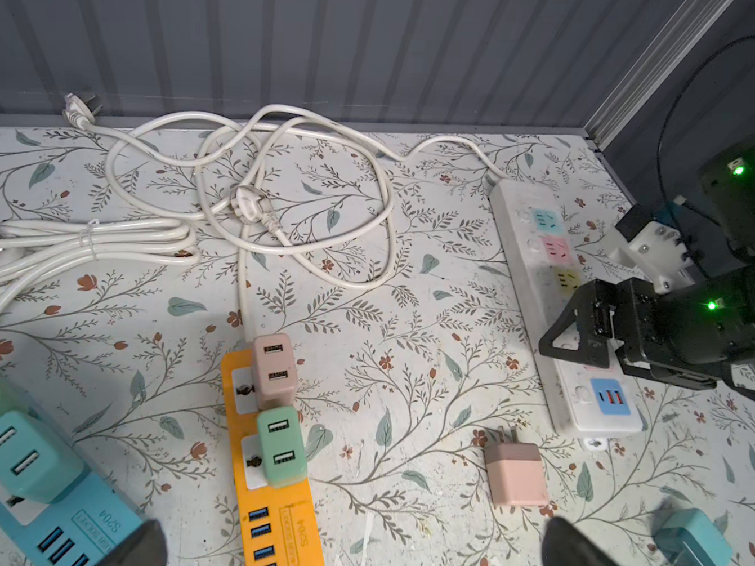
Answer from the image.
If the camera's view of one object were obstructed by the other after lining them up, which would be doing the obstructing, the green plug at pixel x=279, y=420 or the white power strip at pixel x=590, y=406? The green plug
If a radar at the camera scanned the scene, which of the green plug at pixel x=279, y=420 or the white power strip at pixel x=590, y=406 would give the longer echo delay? The white power strip
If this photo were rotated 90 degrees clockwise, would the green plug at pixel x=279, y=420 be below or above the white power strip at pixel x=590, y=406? Above
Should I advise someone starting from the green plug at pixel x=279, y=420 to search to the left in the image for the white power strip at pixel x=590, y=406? No
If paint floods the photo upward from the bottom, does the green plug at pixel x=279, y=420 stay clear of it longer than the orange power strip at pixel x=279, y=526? Yes
